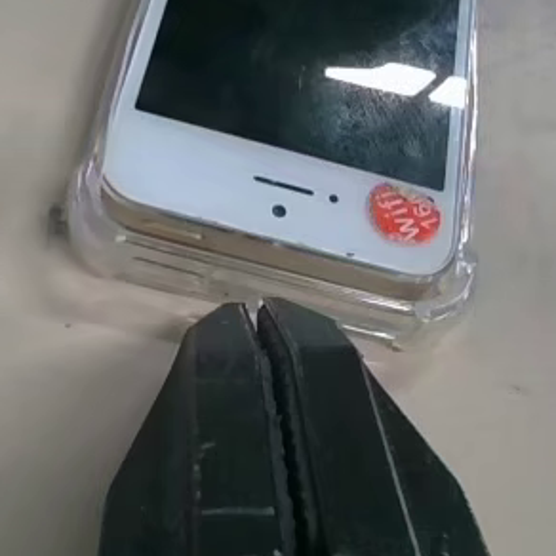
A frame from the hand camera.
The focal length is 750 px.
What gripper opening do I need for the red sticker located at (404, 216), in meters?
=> That'd be about 0.011 m.
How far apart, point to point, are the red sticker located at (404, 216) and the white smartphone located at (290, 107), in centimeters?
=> My estimate is 2.5 cm.
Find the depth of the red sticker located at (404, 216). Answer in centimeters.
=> Somewhere near 11.5 cm.
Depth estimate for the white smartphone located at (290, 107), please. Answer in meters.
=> I'd estimate 0.120 m.
